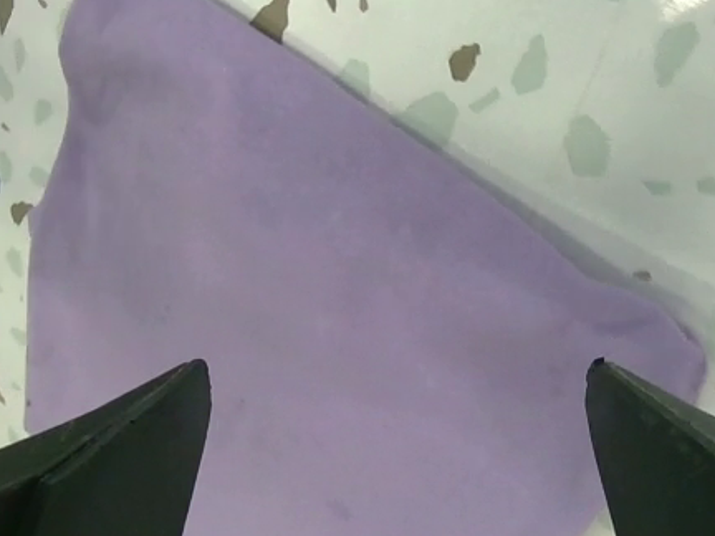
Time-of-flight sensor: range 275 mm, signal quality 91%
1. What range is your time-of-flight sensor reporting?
275 mm
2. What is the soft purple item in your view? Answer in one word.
Cloth
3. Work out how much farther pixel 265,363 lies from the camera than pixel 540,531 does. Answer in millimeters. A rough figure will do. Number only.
36
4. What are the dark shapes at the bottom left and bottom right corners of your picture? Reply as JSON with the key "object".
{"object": "gripper fingers"}
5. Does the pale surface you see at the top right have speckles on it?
Yes, it has green and brown speckles.
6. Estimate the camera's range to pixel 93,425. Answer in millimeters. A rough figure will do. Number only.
103
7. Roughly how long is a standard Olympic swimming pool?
An Olympic swimming pool is 50 metres long.
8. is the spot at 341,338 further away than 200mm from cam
yep
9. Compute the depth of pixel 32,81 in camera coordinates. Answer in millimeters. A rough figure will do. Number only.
299
